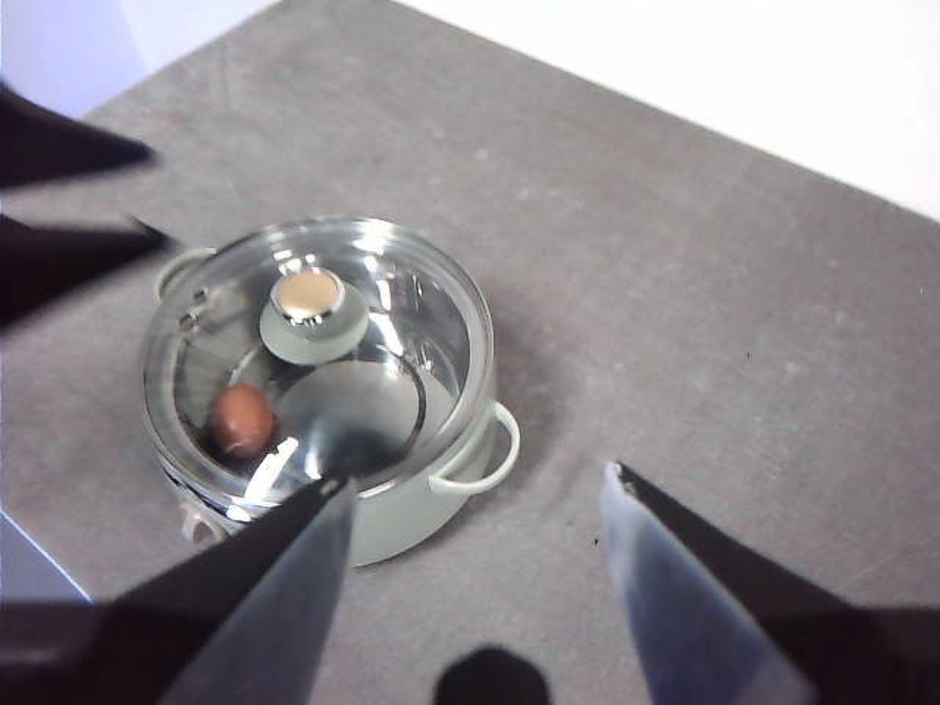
Which is closer to the gripper's jaws: the egg, or the lid? lid
